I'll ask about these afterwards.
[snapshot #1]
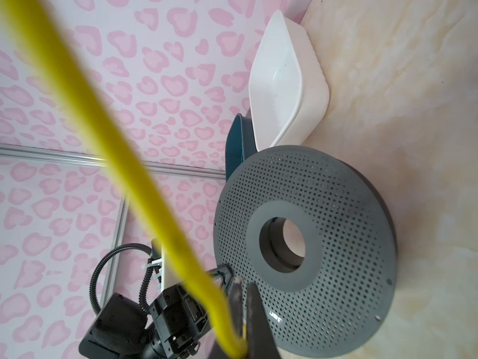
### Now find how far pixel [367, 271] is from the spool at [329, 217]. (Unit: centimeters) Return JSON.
{"answer_cm": 5.1}

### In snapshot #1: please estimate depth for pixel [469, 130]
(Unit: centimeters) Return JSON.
{"answer_cm": 15.9}

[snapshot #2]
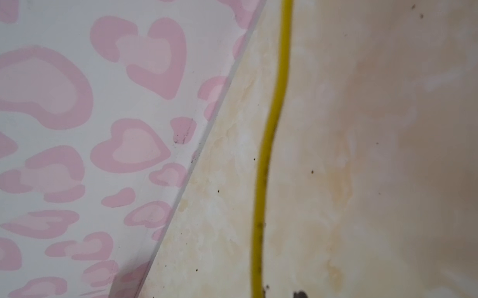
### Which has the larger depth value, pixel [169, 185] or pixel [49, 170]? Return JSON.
{"answer": "pixel [169, 185]"}

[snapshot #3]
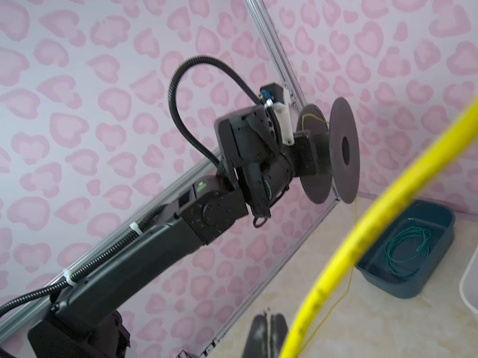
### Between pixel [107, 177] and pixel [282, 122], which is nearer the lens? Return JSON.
{"answer": "pixel [282, 122]"}

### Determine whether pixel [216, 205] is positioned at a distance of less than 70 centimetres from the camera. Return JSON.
{"answer": true}

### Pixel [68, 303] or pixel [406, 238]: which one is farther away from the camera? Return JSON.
{"answer": "pixel [406, 238]"}

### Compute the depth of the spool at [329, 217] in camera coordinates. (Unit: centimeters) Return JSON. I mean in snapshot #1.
{"answer_cm": 19.4}

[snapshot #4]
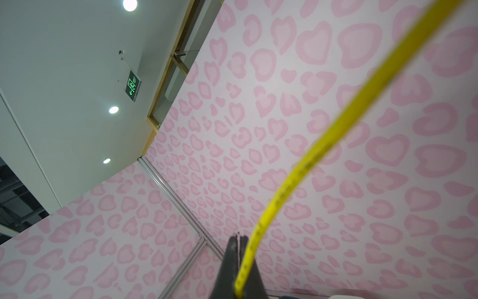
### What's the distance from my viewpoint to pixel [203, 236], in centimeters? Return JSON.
{"answer_cm": 93.6}

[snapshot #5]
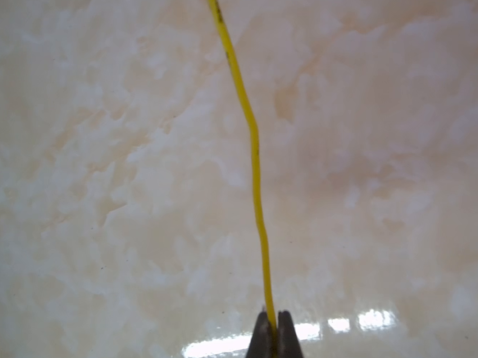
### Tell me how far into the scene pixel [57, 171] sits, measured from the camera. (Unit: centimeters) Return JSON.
{"answer_cm": 19.4}

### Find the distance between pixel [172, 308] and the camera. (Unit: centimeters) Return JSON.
{"answer_cm": 17.5}

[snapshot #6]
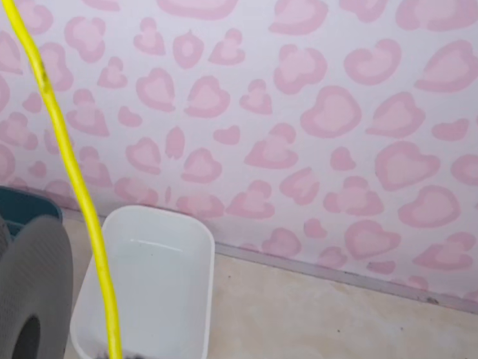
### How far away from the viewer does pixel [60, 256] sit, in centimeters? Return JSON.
{"answer_cm": 34.4}

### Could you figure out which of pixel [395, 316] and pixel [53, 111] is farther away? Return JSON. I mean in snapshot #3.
{"answer": "pixel [53, 111]"}

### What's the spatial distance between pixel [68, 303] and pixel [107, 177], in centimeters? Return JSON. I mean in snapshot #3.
{"answer_cm": 40.4}

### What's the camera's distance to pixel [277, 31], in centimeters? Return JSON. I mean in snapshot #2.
{"answer_cm": 19.2}

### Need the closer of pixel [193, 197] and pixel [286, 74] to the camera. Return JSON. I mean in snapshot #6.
{"answer": "pixel [286, 74]"}

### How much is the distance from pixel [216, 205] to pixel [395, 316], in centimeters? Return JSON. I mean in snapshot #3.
{"answer_cm": 48.2}

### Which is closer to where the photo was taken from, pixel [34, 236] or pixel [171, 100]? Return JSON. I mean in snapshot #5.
{"answer": "pixel [171, 100]"}

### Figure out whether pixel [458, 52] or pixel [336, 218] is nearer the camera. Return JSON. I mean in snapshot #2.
{"answer": "pixel [458, 52]"}

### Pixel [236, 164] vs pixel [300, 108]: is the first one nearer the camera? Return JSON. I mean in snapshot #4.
{"answer": false}

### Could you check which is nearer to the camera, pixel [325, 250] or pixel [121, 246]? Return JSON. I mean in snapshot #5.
{"answer": "pixel [325, 250]"}

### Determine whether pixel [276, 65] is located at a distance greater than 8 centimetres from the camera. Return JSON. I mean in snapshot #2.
{"answer": true}

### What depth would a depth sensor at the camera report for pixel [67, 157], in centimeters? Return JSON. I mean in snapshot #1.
{"answer_cm": 77.5}

